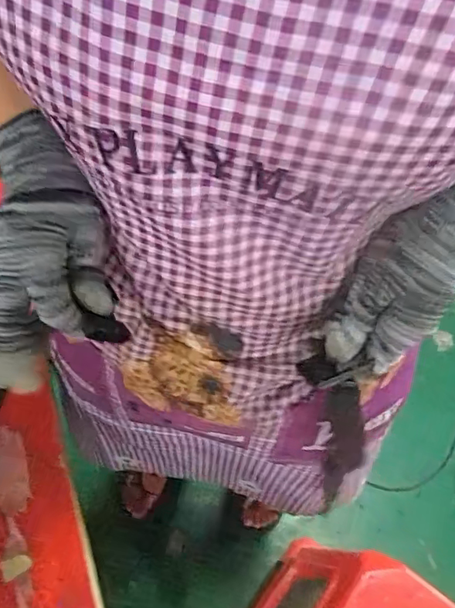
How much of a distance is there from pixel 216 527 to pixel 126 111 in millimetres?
1137

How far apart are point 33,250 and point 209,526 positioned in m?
1.045

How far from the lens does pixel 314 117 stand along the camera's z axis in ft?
0.670

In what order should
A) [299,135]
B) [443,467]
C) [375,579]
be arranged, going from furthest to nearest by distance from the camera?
[443,467] > [375,579] > [299,135]

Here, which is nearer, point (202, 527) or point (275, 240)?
point (275, 240)

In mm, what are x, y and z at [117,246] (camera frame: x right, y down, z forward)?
(-73, -36, 328)

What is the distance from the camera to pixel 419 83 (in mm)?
192

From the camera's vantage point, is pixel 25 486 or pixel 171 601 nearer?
pixel 25 486

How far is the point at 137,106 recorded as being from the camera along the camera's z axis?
8.37 inches

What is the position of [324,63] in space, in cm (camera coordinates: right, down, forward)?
(3.4, -8.5, 19.2)

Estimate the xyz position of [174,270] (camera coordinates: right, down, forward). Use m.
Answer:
(-0.033, -0.019, 0.300)

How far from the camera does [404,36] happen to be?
18.4 centimetres

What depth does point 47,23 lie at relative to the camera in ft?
0.670

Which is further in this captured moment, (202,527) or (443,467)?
(443,467)

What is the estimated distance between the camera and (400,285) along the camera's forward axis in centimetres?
29.7

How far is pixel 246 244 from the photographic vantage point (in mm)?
282

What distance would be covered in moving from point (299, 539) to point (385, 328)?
104.2 centimetres

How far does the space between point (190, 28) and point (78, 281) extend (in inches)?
6.37

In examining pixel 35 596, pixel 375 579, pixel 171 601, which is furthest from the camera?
pixel 171 601

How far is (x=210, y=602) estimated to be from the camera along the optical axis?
1.069 metres

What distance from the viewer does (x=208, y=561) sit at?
1123mm

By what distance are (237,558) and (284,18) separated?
3.849 ft

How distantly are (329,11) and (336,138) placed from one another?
0.044 m
